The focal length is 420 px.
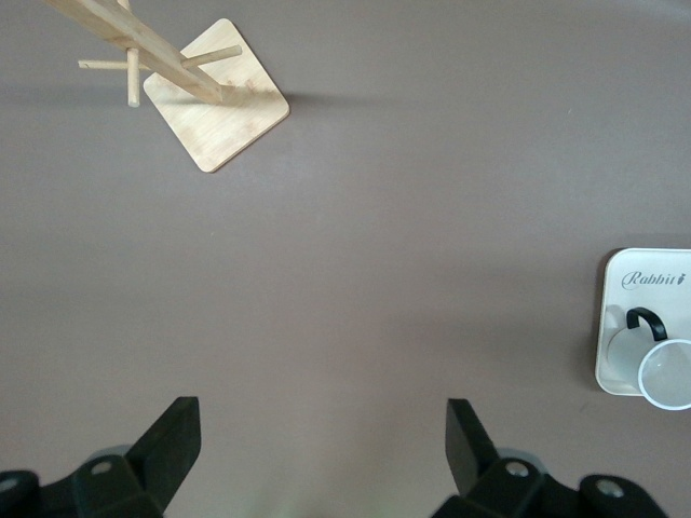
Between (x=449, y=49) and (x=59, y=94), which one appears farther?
(x=59, y=94)

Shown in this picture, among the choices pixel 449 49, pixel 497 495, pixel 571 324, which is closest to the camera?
pixel 497 495

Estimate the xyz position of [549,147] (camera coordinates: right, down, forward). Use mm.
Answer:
(284, -165, 590)

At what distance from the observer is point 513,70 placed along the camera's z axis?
57.9cm

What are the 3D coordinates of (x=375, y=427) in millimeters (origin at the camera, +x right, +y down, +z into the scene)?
(42, 260, 661)

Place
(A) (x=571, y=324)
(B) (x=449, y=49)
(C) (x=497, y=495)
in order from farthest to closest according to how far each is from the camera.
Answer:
1. (A) (x=571, y=324)
2. (B) (x=449, y=49)
3. (C) (x=497, y=495)

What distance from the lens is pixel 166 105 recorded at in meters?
0.61

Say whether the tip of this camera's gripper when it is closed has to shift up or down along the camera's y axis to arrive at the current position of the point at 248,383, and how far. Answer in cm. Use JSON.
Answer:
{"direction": "down", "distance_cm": 12.9}

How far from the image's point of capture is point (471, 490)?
0.09 meters

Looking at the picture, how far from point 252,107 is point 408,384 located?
47.6cm

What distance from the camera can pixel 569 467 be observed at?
2.130 feet

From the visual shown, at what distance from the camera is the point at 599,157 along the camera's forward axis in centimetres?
58.7

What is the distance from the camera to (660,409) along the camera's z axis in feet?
2.06

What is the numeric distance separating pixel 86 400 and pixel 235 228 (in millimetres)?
388

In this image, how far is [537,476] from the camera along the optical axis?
10.2 cm

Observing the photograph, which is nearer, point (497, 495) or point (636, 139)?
point (497, 495)

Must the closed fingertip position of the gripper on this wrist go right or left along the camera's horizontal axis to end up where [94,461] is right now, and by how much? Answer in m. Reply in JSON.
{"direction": "left", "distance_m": 0.054}

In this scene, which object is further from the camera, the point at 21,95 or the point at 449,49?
the point at 21,95

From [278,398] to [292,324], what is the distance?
125mm

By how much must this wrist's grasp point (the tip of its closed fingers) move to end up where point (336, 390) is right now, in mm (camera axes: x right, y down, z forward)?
(-9, 136, 492)

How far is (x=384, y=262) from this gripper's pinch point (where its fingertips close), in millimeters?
470

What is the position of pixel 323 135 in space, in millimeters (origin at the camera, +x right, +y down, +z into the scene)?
(-37, -186, 607)

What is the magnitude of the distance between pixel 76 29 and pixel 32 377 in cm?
55.0

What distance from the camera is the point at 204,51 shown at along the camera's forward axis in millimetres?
594

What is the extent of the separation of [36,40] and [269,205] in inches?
16.52

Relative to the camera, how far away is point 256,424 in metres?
0.67

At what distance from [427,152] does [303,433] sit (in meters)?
0.47
